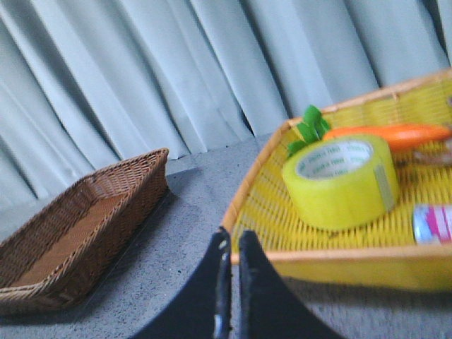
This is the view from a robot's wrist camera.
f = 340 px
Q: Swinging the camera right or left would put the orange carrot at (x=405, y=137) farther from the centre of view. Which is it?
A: left
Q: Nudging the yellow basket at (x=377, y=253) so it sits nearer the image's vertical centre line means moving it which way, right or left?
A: left
